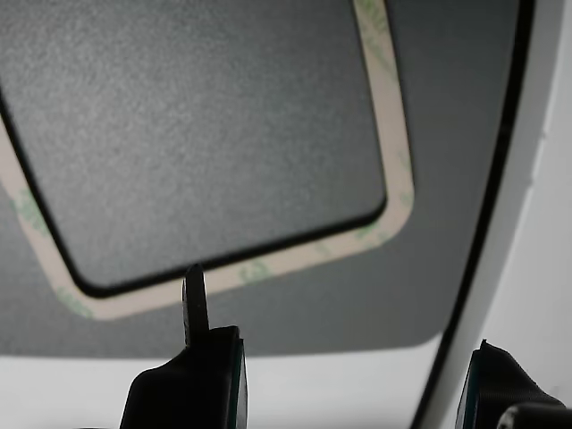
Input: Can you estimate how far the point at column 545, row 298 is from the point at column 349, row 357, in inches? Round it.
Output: ~5 in
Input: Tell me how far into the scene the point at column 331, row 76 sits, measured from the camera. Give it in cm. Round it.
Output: ~23 cm
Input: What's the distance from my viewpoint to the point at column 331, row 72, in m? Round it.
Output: ~0.23 m
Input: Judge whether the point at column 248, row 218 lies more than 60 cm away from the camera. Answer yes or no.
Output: no
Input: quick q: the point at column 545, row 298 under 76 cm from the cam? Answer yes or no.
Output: yes
